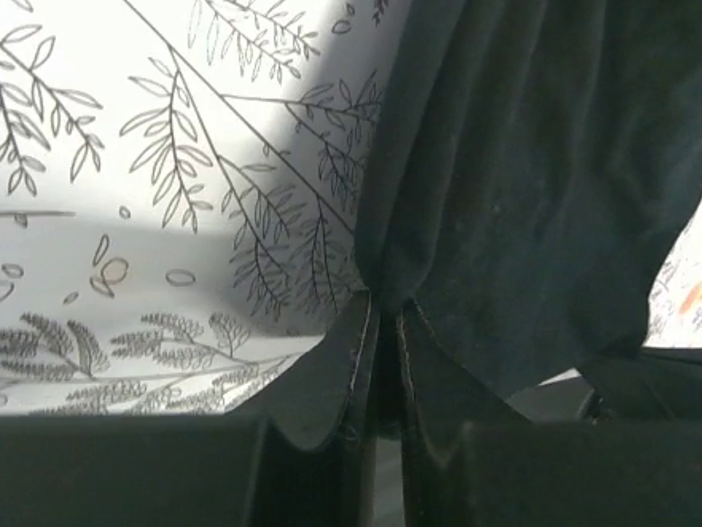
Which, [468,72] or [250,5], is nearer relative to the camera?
[250,5]

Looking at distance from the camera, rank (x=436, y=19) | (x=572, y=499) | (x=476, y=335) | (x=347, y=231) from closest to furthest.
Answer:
(x=572, y=499) → (x=436, y=19) → (x=347, y=231) → (x=476, y=335)

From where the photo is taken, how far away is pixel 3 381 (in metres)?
0.132

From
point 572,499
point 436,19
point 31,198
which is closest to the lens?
point 572,499

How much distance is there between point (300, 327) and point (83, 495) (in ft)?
0.506

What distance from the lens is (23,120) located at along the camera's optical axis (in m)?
0.107

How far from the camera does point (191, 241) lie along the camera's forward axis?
0.144m

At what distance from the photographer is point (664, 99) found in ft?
0.776

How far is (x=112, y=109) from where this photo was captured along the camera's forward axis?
0.115m

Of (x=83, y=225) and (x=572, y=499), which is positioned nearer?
(x=572, y=499)

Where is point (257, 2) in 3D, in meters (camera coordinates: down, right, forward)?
(-0.051, -0.018, 0.121)

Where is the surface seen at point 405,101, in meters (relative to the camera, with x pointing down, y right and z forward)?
(-0.039, 0.013, 0.147)

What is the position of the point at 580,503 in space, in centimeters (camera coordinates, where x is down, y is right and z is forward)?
(1.2, 1.2, 3.1)

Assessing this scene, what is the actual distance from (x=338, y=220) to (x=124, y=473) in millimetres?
140

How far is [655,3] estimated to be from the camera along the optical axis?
206mm

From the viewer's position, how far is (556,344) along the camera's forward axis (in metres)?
0.301

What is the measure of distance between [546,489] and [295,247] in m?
0.138

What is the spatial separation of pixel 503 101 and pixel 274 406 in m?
0.122

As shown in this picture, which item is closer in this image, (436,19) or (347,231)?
(436,19)

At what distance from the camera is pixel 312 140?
0.150m

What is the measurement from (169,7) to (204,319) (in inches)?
3.04

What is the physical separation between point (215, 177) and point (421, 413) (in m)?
0.080

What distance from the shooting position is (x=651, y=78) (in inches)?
8.95
